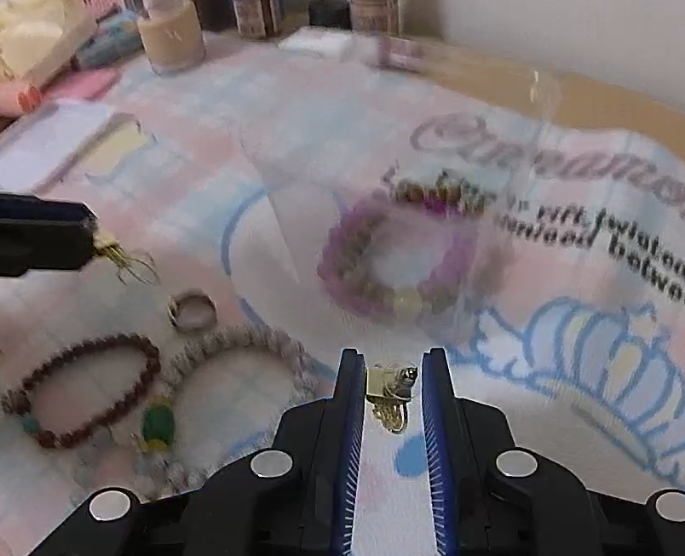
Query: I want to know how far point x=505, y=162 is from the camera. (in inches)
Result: It's roughly 10.4 in from the lens.
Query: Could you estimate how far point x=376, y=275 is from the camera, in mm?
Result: Around 214 mm.
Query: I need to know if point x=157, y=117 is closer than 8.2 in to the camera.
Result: no
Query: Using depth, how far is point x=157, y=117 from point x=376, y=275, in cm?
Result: roughly 20.4 cm
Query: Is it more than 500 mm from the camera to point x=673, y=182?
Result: no
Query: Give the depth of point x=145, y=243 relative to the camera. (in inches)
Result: 9.7 in, roughly.
